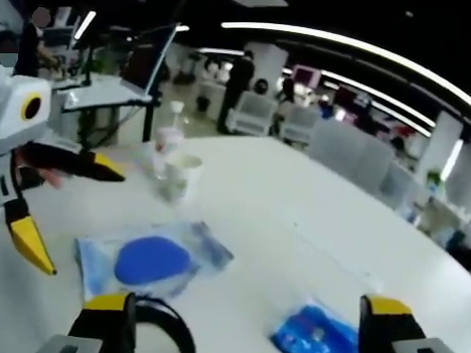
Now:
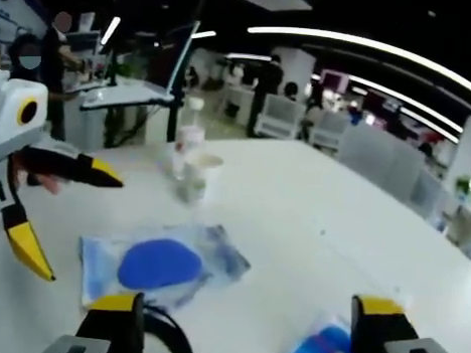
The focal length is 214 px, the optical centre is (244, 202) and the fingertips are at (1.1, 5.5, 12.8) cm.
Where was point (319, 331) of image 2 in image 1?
[299, 311]
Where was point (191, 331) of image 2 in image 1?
[188, 318]
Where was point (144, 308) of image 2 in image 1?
[142, 301]
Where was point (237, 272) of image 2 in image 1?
[222, 262]
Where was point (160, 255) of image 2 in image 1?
[151, 252]
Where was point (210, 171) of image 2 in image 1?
[191, 171]
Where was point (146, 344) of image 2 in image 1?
[140, 340]
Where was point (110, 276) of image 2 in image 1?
[107, 272]
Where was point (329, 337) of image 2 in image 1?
[308, 316]
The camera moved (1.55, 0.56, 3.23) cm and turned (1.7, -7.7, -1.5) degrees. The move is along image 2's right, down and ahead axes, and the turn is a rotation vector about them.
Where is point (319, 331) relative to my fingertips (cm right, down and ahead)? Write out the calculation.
Match in image 1: (299, 311)
Lens distortion: too large to triangulate
Estimated depth ~ 19.2 cm
Right of the camera ~ 8.2 cm
Down from the camera ~ 14.0 cm
Offset = (right, down, depth) - fingertips = (8.2, 14.0, 19.2) - (1.1, 5.5, 12.8) = (7.1, 8.5, 6.4) cm
Is that point where the fingertips would close? no
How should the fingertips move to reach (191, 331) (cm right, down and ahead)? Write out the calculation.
Match in image 1: (188, 318)
Lens distortion: noticeable, but triangulation still works here
Without the rotation = (188, 318) rotated by (-1.7, 7.7, 1.5) degrees = (214, 322)
Shift in x = 214 - 191 = 23 px
Pixels from centre = 214 - 244 = -30 px
Depth = (focal length * move right - pixels from centre * move ahead) / shift = (214 * 1.55 - (-30) * 3.23) / 23 = (331.7 - (-96.9)) / 23 = 428.6 / 23 = 18.6 cm
Right of the camera ~ -5.4 cm
Down from the camera ~ 13.2 cm
Offset = (right, down, depth) - fingertips = (-5.4, 13.2, 18.6) - (1.1, 5.5, 12.8) = (-6.5, 7.7, 5.8) cm
Is that point where the fingertips would close? no
